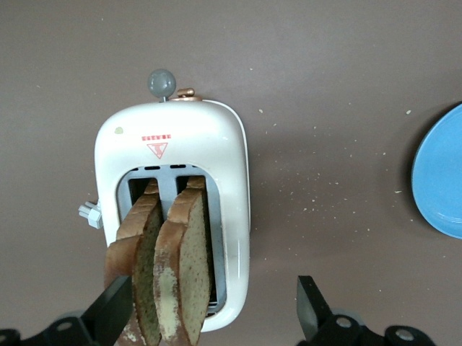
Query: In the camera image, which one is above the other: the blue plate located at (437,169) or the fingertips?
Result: In the camera image, the blue plate located at (437,169) is above the fingertips.
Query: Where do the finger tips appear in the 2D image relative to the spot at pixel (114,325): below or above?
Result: The finger tips appear above the spot at pixel (114,325) in the 2D image.
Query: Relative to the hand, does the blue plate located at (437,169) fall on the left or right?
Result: Should be right.
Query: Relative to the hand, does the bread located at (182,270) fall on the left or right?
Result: Should be left.
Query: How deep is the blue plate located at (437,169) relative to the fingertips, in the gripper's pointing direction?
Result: Looks like 0.218 m.
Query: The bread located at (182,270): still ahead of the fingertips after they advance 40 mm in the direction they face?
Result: No.
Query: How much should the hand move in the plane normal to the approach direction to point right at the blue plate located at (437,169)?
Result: The gripper should go 0.286 m right and 0.052 m up.
